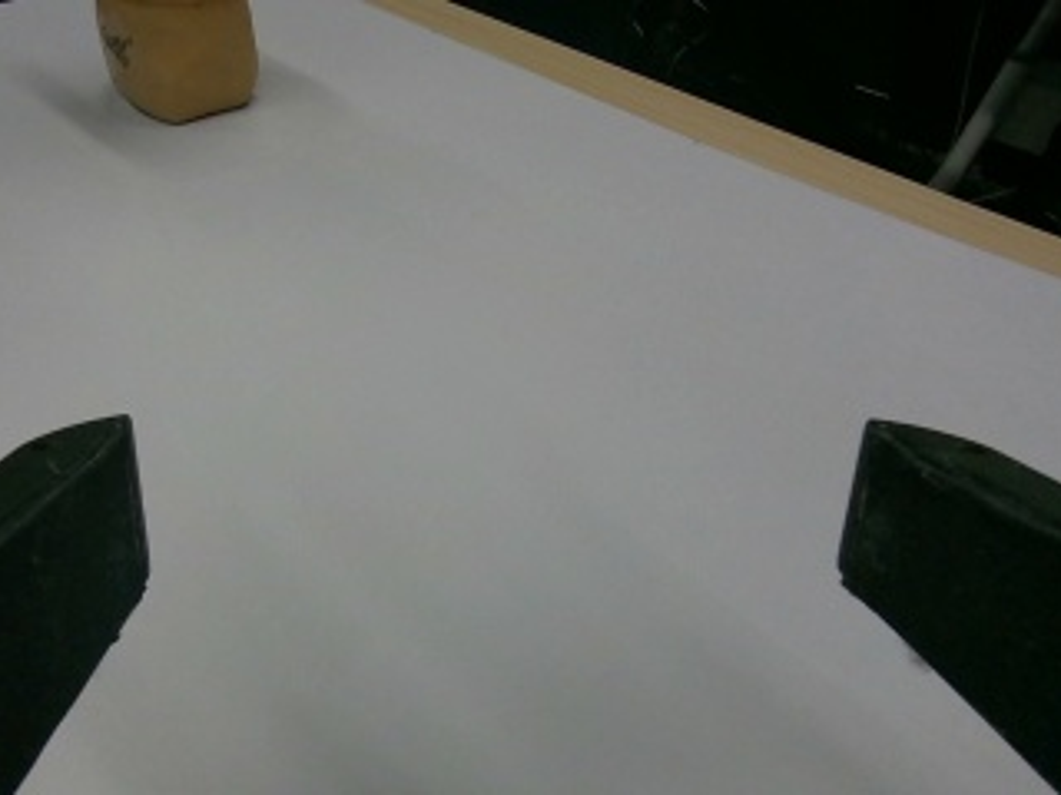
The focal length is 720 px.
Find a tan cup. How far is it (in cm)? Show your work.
Location: (180, 41)
Opposite edges: (107, 61), (256, 61)
Apparent span = 256 - 107 = 149 px
Real span ≈ 7.2 cm
Depth = focal length * real span / apparent span = 720 * 7.2 / 149 = 34.8 cm
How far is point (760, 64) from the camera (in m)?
1.683
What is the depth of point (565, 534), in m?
0.200
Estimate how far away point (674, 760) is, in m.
0.159
